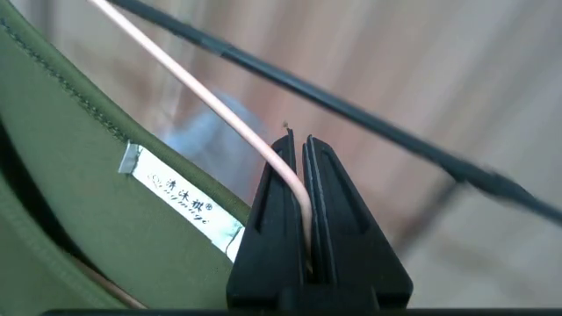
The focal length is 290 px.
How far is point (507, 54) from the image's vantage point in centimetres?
52.0

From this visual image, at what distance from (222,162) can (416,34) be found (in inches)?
21.07

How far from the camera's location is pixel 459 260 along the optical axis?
750mm

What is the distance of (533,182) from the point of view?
62.0 centimetres

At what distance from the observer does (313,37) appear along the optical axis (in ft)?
1.88

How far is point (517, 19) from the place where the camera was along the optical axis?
49.3 centimetres

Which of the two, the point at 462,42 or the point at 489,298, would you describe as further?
the point at 489,298

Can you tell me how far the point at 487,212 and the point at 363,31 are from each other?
0.52 metres

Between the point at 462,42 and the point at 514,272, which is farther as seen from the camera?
the point at 514,272

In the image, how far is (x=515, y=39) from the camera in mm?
506

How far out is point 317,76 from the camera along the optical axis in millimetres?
606

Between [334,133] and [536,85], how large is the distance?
15.29 inches

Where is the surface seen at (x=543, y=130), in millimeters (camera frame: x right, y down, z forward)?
(534, -53, 569)

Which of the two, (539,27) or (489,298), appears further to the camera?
(489,298)

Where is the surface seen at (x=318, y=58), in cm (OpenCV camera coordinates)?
(8.4, -20.2, 58.8)

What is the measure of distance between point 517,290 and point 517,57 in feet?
2.03

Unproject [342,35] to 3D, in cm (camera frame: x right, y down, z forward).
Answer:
(12.8, -23.6, 55.7)

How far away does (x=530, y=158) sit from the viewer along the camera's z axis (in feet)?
1.96

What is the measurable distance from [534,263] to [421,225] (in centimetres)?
28.8

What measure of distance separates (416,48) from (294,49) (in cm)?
23.4

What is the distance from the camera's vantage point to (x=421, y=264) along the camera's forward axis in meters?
0.78
